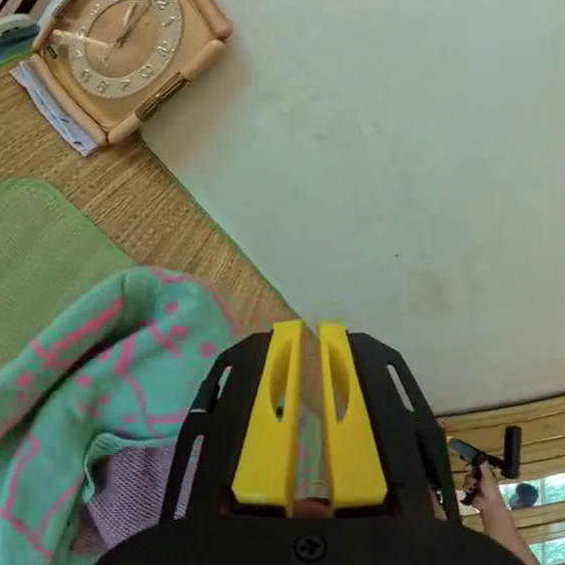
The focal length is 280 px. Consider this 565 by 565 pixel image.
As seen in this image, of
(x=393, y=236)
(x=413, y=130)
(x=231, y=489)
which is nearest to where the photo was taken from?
(x=231, y=489)

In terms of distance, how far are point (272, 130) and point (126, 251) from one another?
13.26 inches

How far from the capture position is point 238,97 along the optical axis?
0.454 m

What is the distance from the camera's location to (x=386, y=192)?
1.719ft

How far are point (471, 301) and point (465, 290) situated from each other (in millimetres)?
53

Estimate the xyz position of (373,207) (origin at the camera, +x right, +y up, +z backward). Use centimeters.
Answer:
(18.1, 15.7, -55.4)

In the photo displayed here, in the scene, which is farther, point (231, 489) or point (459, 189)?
point (459, 189)

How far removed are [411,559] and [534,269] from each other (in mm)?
788

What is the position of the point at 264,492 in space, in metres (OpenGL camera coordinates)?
(-0.005, -0.049, -0.055)

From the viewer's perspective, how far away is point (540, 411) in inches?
36.29

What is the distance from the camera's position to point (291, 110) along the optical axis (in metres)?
0.455

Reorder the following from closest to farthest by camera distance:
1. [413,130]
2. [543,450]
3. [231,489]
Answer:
1. [231,489]
2. [413,130]
3. [543,450]

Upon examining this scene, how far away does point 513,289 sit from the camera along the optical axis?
594 mm

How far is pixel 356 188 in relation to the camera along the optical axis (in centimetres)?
53.4

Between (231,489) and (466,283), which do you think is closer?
(231,489)

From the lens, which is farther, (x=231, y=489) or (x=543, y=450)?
(x=543, y=450)

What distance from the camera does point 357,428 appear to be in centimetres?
7.0

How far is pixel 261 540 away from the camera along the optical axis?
4.0cm

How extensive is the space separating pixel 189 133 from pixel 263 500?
611mm

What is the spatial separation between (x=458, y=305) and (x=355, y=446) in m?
0.773

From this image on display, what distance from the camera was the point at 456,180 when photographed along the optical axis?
461 mm

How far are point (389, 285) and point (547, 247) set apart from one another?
0.416 metres

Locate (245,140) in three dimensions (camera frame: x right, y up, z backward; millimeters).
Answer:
(-73, 272, -513)
